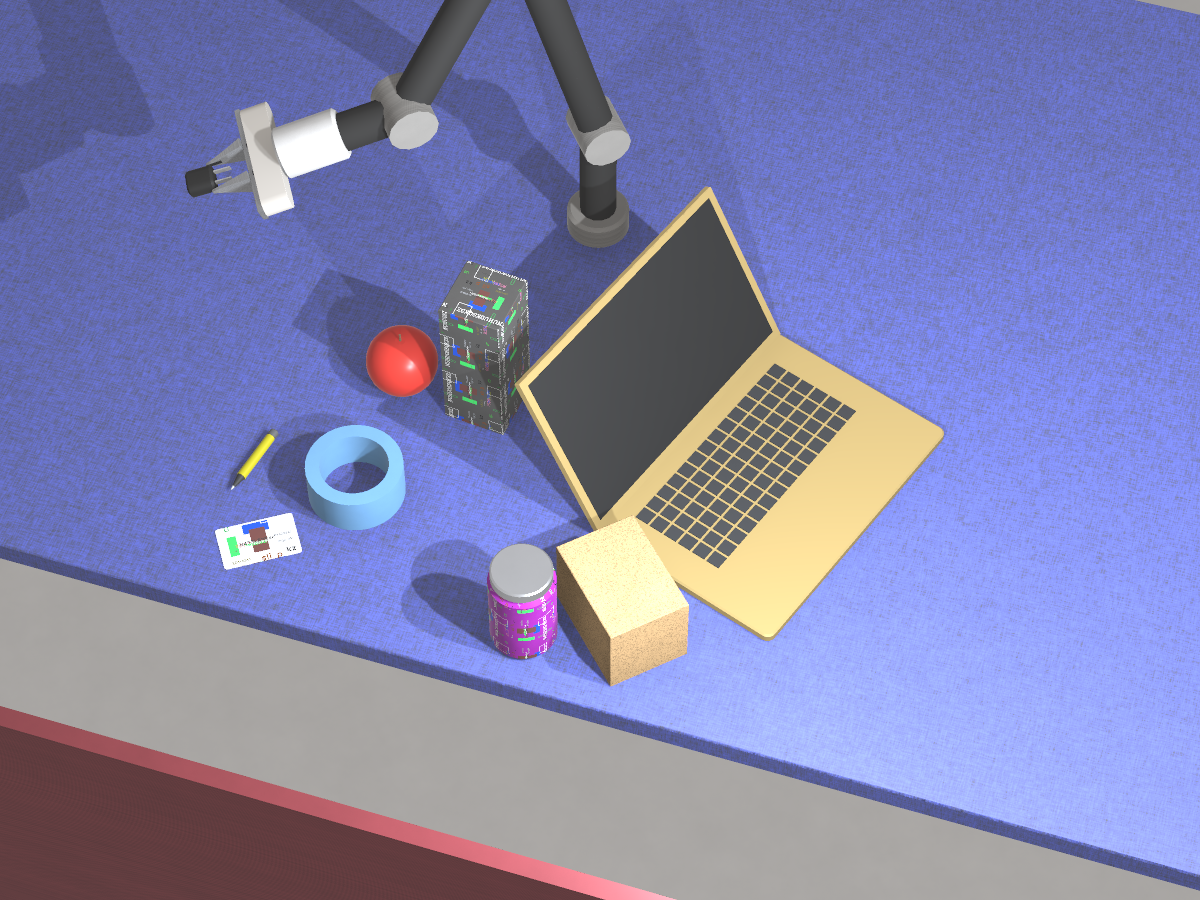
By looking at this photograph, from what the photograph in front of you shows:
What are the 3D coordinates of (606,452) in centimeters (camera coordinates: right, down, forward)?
(0.7, 0.3, 329.3)

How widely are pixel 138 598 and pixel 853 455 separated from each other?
4.178 feet

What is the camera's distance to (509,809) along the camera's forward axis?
4.024m

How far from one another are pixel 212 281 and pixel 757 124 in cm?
68.3

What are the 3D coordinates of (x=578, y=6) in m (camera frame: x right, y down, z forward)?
(-0.027, -0.551, 3.775)

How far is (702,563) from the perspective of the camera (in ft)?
10.753

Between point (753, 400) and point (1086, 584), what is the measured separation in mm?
425

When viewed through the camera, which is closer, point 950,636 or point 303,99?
point 950,636

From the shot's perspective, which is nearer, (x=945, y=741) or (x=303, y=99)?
(x=945, y=741)

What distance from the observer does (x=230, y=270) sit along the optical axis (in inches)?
138.97

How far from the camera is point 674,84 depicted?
3.699 m

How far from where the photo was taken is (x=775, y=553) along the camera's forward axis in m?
3.285

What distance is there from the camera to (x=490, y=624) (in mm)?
3205

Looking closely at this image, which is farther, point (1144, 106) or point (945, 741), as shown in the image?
point (1144, 106)

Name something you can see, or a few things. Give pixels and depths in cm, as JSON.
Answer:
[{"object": "card", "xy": [258, 541], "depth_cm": 330.8}, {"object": "laptop", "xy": [719, 427], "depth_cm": 338.2}]

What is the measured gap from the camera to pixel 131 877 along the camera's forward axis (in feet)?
10.138

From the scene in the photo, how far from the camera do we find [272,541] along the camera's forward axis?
3.308 meters

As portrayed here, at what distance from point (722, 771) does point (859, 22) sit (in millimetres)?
1015
